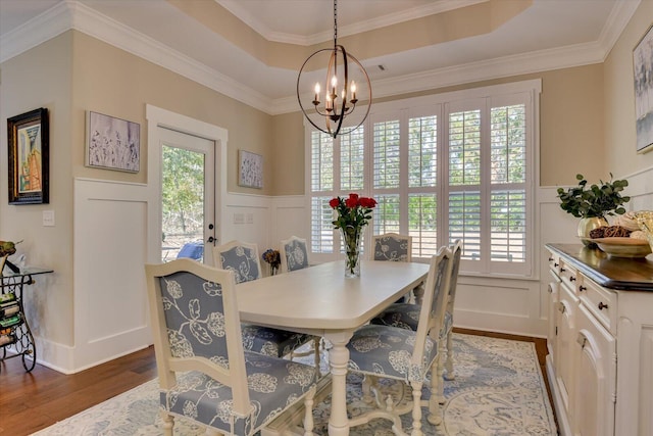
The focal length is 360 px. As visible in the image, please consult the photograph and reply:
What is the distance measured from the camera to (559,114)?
3.38 metres

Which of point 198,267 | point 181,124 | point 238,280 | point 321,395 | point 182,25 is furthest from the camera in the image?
point 181,124

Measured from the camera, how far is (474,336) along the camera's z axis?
3.46 m

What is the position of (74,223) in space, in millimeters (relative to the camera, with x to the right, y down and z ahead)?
(-1881, 38, 2662)

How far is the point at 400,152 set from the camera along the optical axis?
158 inches

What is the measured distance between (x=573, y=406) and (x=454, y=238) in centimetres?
225

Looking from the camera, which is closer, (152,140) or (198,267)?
(198,267)

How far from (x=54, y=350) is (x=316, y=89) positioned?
2.78m

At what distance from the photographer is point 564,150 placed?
3377 mm

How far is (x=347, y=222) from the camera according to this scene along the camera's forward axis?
224 centimetres

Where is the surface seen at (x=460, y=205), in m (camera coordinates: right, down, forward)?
(1.40, -0.13, 3.71)

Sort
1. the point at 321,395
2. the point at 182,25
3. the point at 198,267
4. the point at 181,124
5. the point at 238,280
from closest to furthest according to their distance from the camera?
the point at 198,267 < the point at 321,395 < the point at 238,280 < the point at 182,25 < the point at 181,124

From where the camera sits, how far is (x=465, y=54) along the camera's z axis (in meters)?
3.46

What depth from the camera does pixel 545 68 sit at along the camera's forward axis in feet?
11.2

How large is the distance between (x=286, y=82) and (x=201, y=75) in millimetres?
947

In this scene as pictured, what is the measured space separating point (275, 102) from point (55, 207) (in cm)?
286

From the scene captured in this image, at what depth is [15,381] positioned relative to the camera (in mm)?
2506

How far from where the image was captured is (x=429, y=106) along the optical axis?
3863mm

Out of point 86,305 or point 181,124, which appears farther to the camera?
point 181,124

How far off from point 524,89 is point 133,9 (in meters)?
3.50

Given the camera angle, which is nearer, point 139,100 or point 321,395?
point 321,395

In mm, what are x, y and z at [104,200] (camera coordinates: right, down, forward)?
(-1782, -139, 2857)

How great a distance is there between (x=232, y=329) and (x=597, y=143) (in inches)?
143
